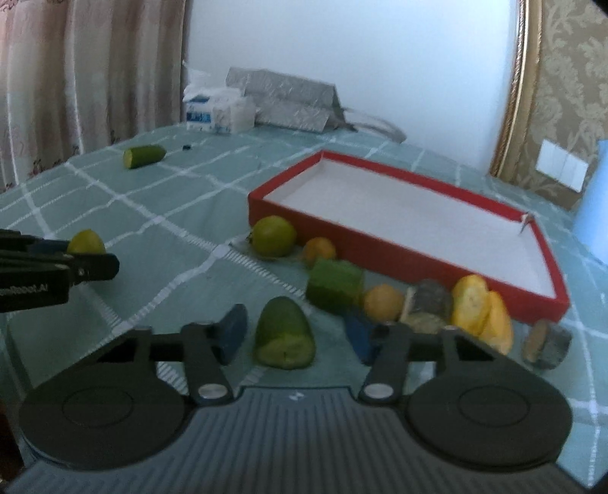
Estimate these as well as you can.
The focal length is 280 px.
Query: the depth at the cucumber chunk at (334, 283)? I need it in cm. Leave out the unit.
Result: 17
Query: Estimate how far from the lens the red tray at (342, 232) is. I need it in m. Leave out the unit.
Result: 0.22
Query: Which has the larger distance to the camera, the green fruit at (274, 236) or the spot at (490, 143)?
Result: spot at (490, 143)
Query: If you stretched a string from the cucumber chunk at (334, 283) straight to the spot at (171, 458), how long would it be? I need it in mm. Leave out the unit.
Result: 147
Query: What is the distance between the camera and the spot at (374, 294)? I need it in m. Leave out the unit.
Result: 0.18
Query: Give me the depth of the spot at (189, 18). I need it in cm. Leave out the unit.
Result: 90
